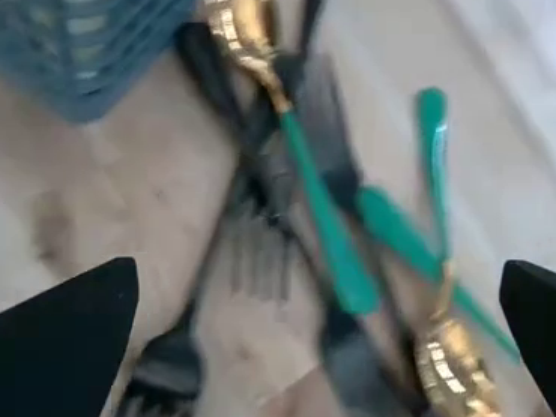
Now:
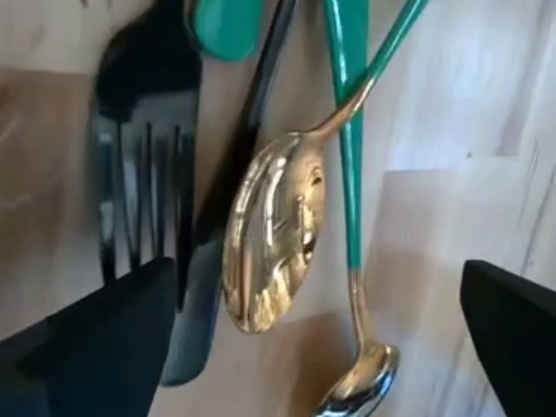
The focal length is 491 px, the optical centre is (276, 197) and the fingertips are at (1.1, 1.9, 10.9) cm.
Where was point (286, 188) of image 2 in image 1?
[448, 356]
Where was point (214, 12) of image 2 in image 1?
[350, 294]
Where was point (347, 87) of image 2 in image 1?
[434, 270]
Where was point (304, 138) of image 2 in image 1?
[435, 320]
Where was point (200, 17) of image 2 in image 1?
[347, 301]
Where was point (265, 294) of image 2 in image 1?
out of view
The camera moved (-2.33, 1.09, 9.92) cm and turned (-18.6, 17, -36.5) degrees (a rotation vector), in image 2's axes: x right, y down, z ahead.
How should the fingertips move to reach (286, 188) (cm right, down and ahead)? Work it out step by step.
In image 1: (448, 356)
Lens distortion: small
Without the rotation = (448, 356) rotated by (18.6, -17, 36.5) degrees = (230, 218)
Parallax in x = 230 - 286 = -56 px
Pixels from centre = 230 - 276 = -46 px
Depth = (focal length * move right - pixels from centre * move ahead) / parallax = (491 * (-2.33) - (-46) * 9.92) / (-56) = (-1144.03 - (-456.32)) / (-56) = -687.71 / (-56) = 12.3 cm
Right of the camera = (x - centre x) * depth / focal length = (286 - 276) * 12.3 / 491 = 0.3 cm
Down from the camera = (y - centre y) * depth / focal length = (188 - 197) * 12.3 / 491 = -0.2 cm
From the fingertips = (right, down, depth) - fingertips = (0.3, -0.2, 12.3) - (1.1, 1.9, 10.9) = (-0.8, -2.1, 1.4) cm
Would the fingertips close on that exact spot? no
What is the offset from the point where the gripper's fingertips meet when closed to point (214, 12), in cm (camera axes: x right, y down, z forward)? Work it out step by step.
In image 1: (350, 294)
Lens distortion: small
Without the rotation = (350, 294) rotated by (18.6, -17, 36.5) degrees = (189, 122)
Parallax in y = 122 - 12 = 110 px
Pixels from centre = 122 - 197 = -75 px
Depth = (focal length * move down - pixels from centre * move ahead) / parallax = (491 * 1.09 - (-75) * 9.92) / 110 = (535.19 - (-744)) / 110 = 1279.19 / 110 = 11.6 cm
Right of the camera = (x - centre x) * depth / focal length = (214 - 276) * 11.6 / 491 = -1.5 cm
Down from the camera = (y - centre y) * depth / focal length = (12 - 197) * 11.6 / 491 = -4.4 cm
From the fingertips = (right, down, depth) - fingertips = (-1.5, -4.4, 11.6) - (1.1, 1.9, 10.9) = (-2.6, -6.3, 0.7) cm
Would the fingertips close on that exact spot? no
